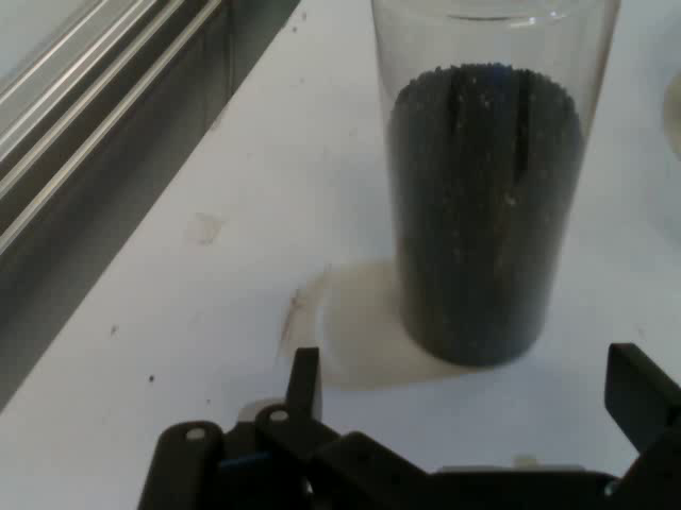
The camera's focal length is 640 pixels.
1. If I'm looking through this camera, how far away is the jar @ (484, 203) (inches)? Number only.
8.1
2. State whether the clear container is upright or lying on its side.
The clear container is standing upright.
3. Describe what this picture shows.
A clear container holding dark granular material stands on a white, marked surface, with black gripper parts in the foreground and metal rails at the upper left.
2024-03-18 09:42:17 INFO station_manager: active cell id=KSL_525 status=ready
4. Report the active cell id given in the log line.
KSL_525
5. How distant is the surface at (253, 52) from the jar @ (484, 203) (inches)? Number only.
26.8
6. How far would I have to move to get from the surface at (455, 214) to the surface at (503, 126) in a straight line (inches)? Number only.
1.4
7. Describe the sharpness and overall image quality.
Slightly soft and grainy, low resolution.
